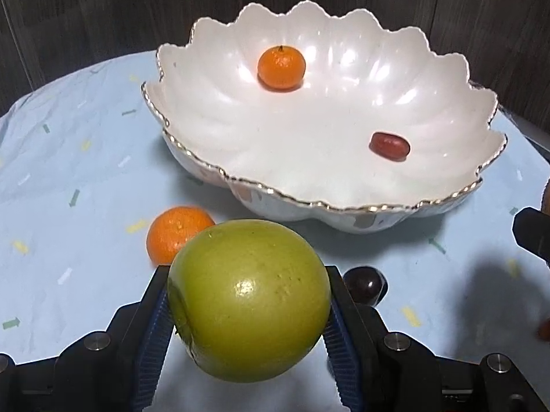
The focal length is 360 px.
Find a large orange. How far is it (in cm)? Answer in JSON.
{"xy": [178, 224], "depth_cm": 20.2}
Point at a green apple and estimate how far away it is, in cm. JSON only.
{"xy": [248, 290], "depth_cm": 8.1}
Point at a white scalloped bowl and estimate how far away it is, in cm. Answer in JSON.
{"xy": [294, 154], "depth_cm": 28.1}
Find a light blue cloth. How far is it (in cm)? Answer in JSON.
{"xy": [68, 185], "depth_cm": 26.7}
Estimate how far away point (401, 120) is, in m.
0.307
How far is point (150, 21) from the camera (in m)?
0.535
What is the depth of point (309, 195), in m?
0.249
